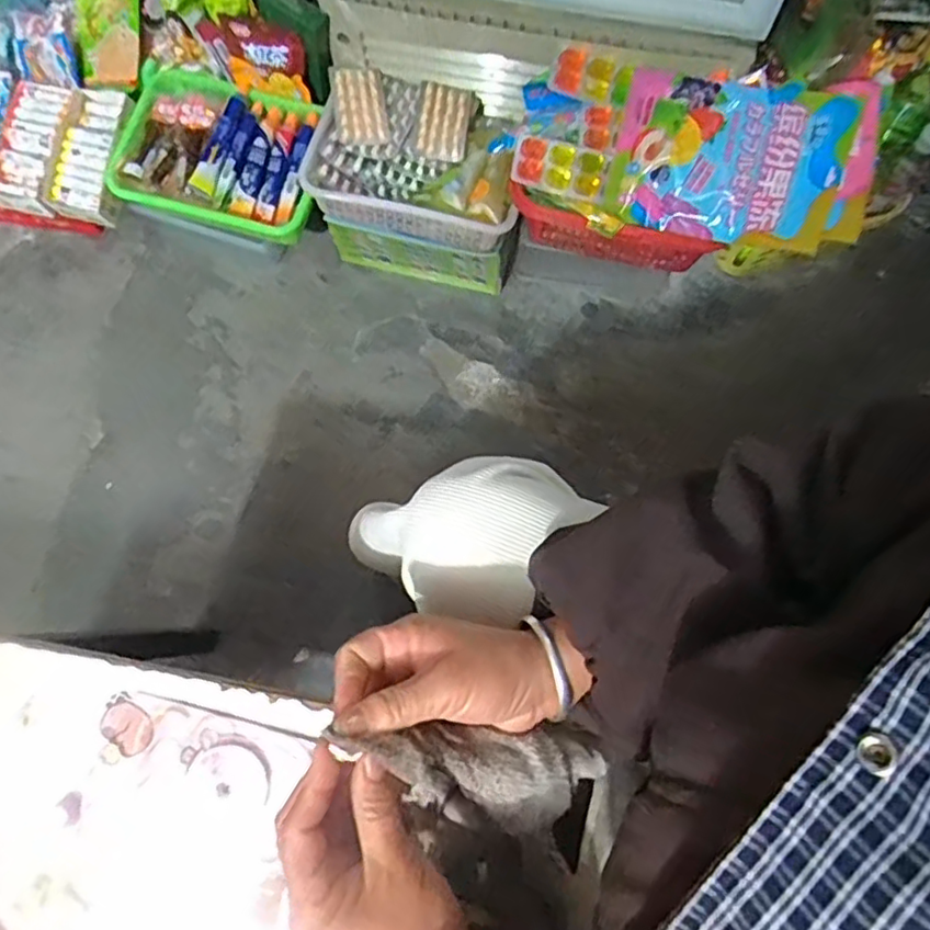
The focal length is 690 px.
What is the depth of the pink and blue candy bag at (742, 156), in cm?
77.2
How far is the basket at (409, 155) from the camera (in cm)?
89.0
